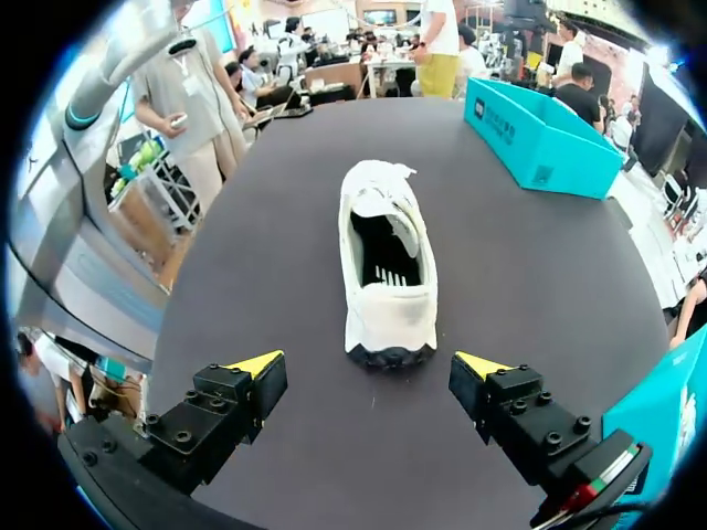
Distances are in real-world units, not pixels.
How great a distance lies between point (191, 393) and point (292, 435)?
0.584ft

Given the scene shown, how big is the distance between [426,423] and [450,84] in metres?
2.44

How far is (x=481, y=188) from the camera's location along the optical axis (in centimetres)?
35.8

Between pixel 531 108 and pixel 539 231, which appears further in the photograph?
pixel 531 108

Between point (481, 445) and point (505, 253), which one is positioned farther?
point (505, 253)

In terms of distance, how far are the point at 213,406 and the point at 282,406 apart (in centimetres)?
18.1

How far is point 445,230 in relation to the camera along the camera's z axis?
312mm

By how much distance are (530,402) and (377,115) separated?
0.72 m

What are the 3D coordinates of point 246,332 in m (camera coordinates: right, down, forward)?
(-0.151, 0.075, 0.252)

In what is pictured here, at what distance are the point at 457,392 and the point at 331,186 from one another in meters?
0.38

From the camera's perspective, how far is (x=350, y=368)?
0.734 feet

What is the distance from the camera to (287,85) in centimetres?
177.7

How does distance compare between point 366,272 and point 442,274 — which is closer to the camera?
point 366,272

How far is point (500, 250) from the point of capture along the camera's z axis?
11.25 inches

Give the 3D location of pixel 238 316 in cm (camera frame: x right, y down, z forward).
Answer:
(-17.1, 5.8, 26.5)

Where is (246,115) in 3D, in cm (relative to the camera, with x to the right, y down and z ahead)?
(-81.6, -104.1, 112.8)

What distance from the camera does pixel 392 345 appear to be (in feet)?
0.51

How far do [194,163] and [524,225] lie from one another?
1.19 m

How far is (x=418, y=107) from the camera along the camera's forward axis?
1.974ft

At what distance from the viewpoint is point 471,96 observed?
0.45 metres

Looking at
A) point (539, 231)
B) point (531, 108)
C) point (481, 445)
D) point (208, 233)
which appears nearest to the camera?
point (481, 445)

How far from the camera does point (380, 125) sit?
0.53m

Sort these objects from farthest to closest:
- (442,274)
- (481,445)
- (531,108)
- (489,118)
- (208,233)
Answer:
(531,108), (489,118), (208,233), (442,274), (481,445)
